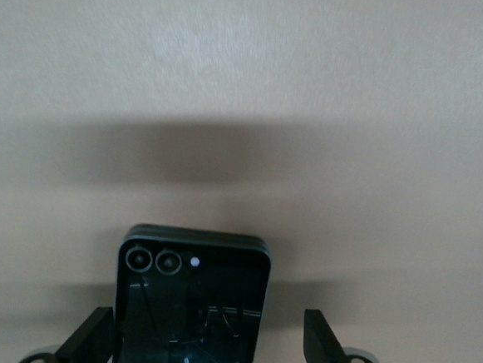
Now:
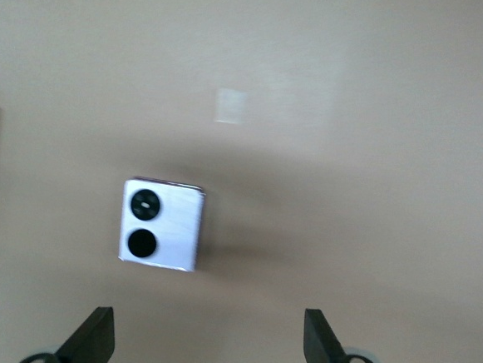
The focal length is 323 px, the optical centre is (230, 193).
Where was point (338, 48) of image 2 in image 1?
out of view
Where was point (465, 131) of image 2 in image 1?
out of view
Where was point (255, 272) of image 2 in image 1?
[41, 341]
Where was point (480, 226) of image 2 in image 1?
[431, 144]
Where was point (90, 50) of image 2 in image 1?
out of view
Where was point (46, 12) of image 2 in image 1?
out of view
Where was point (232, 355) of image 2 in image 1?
out of view
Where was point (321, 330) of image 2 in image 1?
on the gripper
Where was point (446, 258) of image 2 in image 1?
[383, 222]
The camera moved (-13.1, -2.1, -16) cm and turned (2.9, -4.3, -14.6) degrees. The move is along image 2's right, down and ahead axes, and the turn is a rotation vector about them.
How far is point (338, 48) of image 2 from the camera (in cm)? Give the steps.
In image 1: out of view, so can't triangulate
Depth ≈ 28.2 cm
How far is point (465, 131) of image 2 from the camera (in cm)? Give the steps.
In image 1: out of view, so can't triangulate
Depth ≈ 29.1 cm
